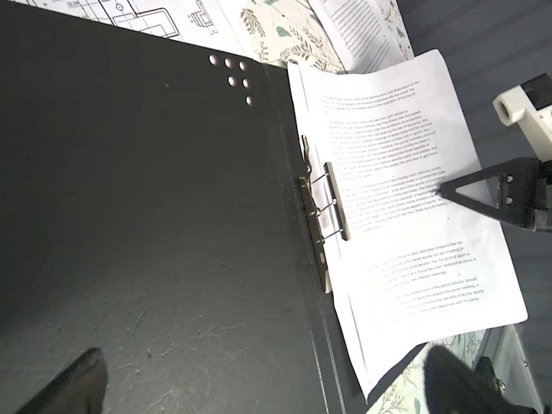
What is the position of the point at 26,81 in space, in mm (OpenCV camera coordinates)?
(-131, -62, 160)

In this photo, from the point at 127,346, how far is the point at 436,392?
0.148m

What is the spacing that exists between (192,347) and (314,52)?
0.310m

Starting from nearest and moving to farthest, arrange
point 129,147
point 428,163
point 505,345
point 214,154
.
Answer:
point 129,147 → point 214,154 → point 428,163 → point 505,345

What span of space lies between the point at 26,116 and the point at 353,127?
1.030 feet

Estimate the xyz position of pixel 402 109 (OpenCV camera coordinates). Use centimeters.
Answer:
(15.2, -11.1, 38.6)

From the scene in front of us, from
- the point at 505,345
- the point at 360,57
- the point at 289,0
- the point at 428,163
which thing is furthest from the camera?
the point at 505,345

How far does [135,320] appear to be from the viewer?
17.8 centimetres

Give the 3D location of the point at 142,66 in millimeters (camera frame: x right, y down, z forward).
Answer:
(-89, -88, 207)

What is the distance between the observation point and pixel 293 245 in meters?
0.275

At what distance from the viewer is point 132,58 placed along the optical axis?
203 millimetres

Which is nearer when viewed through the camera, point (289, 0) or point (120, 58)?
point (120, 58)

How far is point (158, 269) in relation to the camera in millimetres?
192

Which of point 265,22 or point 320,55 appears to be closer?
point 265,22

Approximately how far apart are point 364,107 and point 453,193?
0.135 m

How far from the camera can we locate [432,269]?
0.366 m

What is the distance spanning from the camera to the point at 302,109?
320 mm

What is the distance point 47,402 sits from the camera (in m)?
0.074

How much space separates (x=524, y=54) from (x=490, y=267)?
0.406 metres

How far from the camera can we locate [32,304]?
149 mm

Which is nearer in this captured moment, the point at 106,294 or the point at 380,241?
the point at 106,294

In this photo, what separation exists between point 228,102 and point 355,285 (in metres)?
0.203

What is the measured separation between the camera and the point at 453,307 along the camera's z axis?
36.1cm
